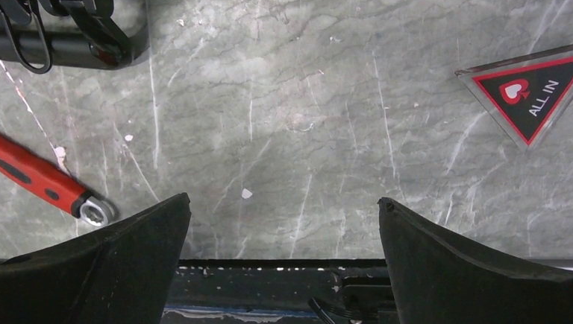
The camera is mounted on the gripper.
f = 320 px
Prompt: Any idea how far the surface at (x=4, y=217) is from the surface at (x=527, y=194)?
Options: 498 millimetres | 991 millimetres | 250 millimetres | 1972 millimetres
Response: 498 millimetres

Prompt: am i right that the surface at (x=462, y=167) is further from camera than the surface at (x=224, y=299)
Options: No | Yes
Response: No

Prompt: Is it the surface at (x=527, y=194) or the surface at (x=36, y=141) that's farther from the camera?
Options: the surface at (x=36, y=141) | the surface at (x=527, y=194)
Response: the surface at (x=36, y=141)

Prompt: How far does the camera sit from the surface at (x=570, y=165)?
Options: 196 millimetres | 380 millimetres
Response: 196 millimetres

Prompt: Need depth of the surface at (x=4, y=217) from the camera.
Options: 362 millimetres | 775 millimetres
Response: 362 millimetres

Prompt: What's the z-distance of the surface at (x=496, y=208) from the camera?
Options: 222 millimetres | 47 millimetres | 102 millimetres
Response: 222 millimetres

